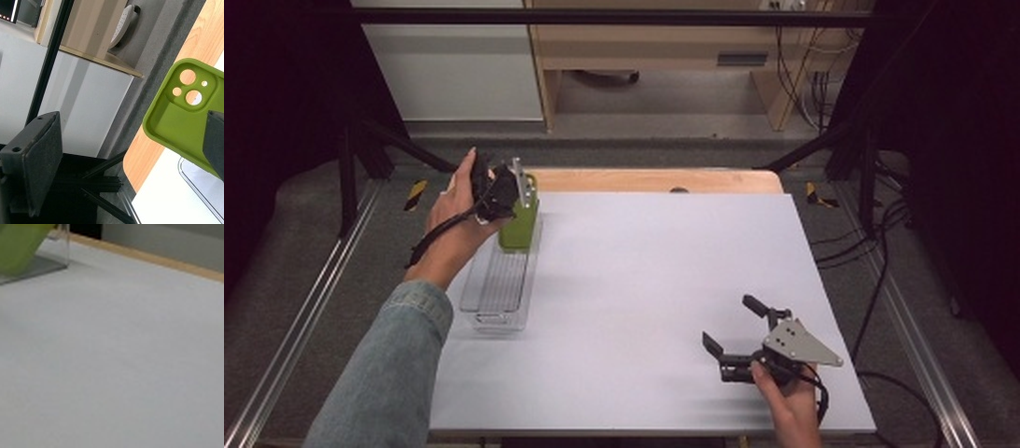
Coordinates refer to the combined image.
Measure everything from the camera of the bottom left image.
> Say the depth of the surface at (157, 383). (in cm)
The camera is 29.3 cm from the surface at (157, 383).
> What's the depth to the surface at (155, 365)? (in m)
Its depth is about 0.315 m.
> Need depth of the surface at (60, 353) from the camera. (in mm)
I'd estimate 328 mm.
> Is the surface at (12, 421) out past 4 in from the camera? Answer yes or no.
Yes
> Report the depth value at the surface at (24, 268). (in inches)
About 18.7 in.
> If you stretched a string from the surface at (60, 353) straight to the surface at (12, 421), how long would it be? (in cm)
Around 8.5 cm, point to point.
